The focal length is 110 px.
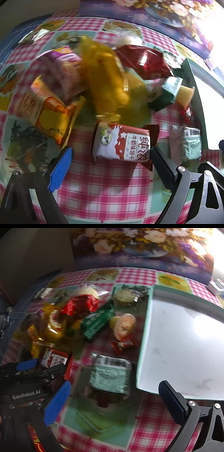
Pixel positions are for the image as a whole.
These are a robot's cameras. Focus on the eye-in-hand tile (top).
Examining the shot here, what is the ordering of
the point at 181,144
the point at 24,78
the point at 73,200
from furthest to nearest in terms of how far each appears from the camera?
the point at 24,78, the point at 181,144, the point at 73,200

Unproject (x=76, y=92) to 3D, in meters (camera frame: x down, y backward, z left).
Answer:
(-0.024, -0.123, 0.043)

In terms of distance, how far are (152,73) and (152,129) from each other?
7.7cm

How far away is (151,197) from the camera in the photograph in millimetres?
107

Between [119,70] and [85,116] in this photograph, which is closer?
[119,70]

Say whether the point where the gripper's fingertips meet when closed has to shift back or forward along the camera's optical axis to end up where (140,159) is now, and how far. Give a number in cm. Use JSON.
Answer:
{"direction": "back", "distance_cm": 2.7}

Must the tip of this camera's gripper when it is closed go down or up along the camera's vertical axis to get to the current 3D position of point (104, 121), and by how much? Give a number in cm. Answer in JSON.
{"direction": "up", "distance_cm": 3.3}

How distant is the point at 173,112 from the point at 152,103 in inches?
1.98

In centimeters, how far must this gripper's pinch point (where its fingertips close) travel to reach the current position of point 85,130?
3.7

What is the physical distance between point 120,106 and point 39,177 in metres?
0.102

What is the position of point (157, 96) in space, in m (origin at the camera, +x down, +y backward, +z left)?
(-0.023, -0.140, -0.065)

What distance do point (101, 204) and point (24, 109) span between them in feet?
0.505

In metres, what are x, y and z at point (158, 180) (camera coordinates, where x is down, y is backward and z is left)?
(0.099, -0.119, -0.068)

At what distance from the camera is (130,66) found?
113 millimetres

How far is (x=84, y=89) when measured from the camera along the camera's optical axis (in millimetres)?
127

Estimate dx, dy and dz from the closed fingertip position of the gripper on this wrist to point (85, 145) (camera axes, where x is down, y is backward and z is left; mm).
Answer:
(-1, 3, 31)

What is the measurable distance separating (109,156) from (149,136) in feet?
0.174

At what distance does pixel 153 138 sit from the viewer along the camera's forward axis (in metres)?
0.117

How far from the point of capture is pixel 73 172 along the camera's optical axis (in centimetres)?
11.0

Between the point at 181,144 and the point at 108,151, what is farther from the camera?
the point at 181,144

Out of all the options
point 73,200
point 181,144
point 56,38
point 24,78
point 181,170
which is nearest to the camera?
point 181,170

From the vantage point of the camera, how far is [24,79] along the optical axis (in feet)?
0.466

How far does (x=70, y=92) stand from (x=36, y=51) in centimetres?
18.0

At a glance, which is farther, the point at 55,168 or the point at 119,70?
the point at 119,70

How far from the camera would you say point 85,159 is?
11.9 centimetres

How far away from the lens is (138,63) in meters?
0.110

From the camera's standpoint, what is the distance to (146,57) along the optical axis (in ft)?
0.388
